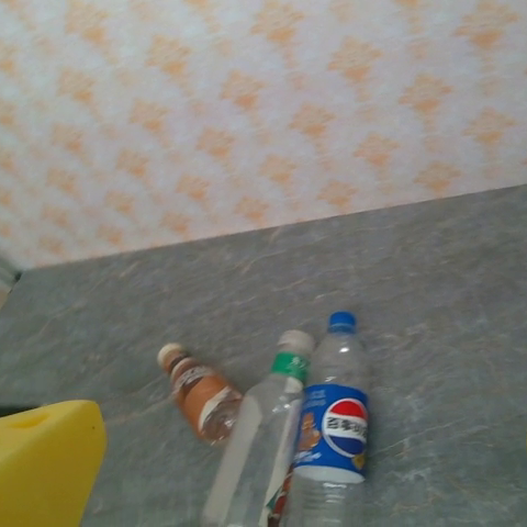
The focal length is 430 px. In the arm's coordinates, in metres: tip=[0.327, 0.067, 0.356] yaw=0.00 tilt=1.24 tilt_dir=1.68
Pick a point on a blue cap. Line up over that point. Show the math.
Blue cap: pixel (340, 317)
Going straight down, the gripper lands: below the image
Offset right in the image ≈ -0.067 m
Offset up in the image ≈ 0.248 m
Image right, in the arm's axes = (cos(yaw), sin(yaw)) = (cos(0.00), sin(0.00)) = (1.000, 0.000)
Image up, in the arm's axes = (-sin(yaw), cos(yaw)) = (0.000, 1.000)
Move = offset right · image right + offset up · image up = -0.067 · (1.000, 0.000) + 0.248 · (0.000, 1.000) = (-0.067, 0.248) m
Target = tip + move = (0.327, 0.067) + (-0.067, 0.248) = (0.260, 0.315) m
Distance to move = √((-0.067)² + 0.248²) = 0.257 m
Lined up already (within 0.02 m)? 0.257 ≥ 0.02, so no
